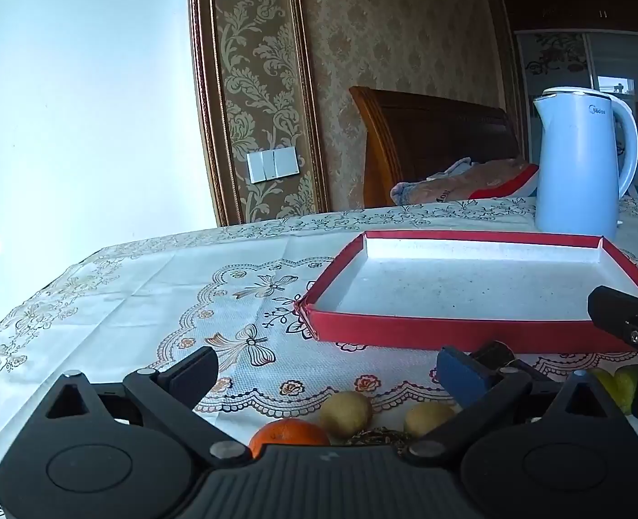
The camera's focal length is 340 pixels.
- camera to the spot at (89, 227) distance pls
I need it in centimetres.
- The spot at (89, 227) sits about 77.0 cm away.
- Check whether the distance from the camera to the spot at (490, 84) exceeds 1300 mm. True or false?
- True
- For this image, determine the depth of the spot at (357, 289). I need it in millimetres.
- It's about 352 mm away.
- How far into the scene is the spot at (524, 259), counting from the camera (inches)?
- Its depth is about 14.0 in.
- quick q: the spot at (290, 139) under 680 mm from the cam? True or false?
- False
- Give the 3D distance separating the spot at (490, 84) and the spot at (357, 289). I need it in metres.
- It comes to 2.617 m.
